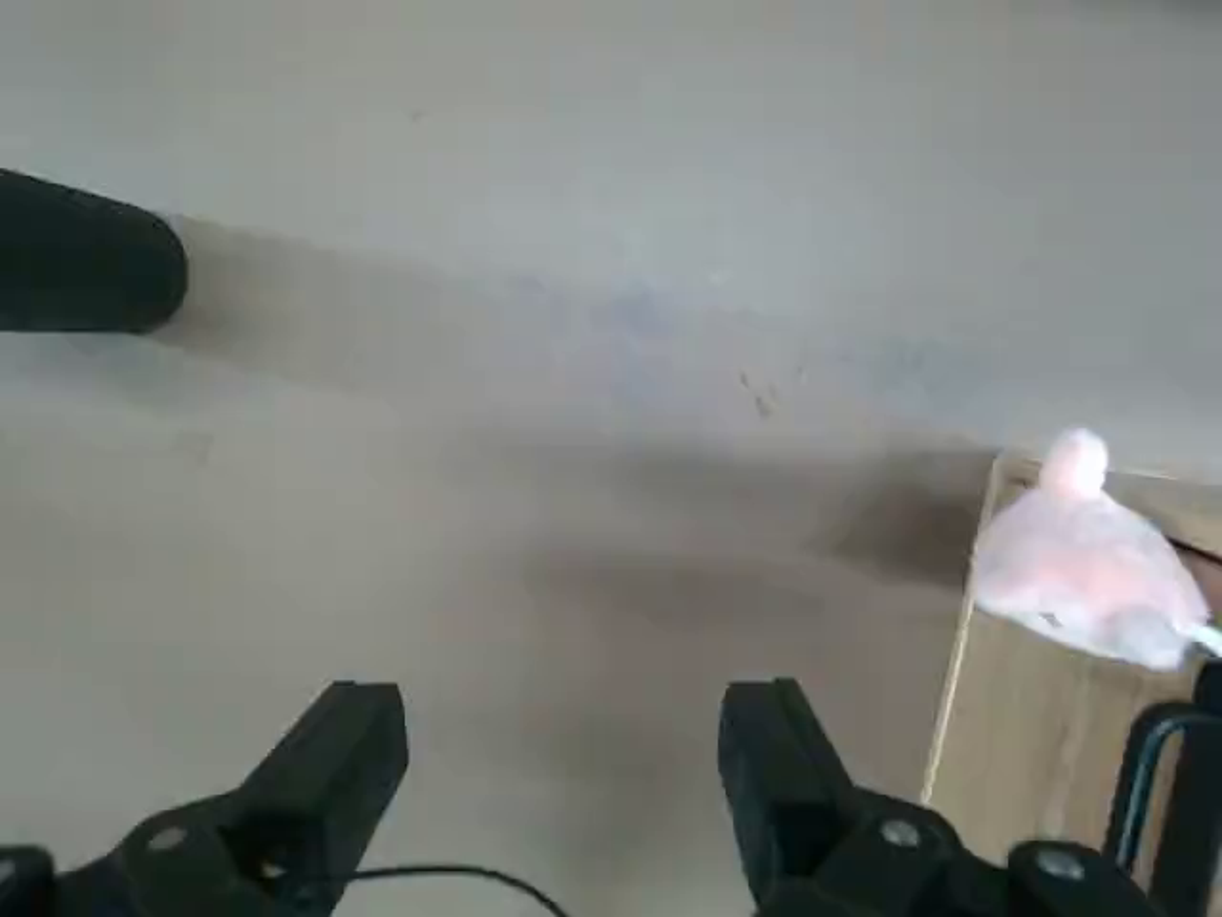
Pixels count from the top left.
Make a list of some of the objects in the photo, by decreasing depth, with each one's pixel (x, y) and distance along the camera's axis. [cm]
wooden box: [1030, 736], 45.7 cm
black cylinder: [71, 260], 41.7 cm
pink plush toy: [1066, 562], 32.7 cm

